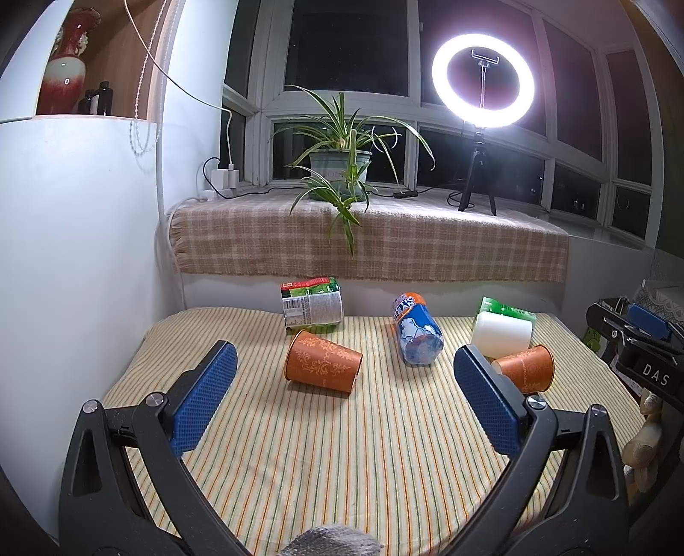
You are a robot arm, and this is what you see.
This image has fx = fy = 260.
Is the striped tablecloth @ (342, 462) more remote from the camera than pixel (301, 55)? No.
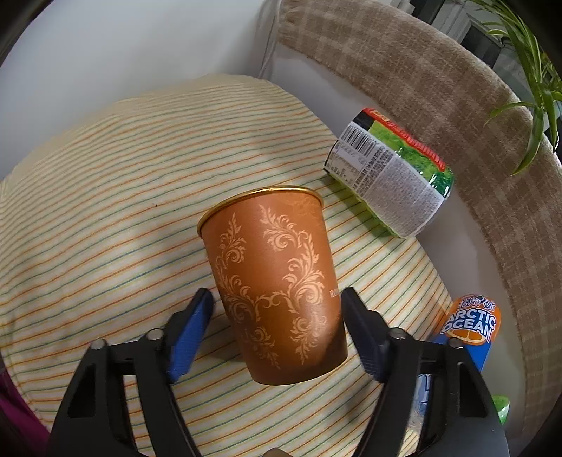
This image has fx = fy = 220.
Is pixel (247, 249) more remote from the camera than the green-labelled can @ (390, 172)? No.
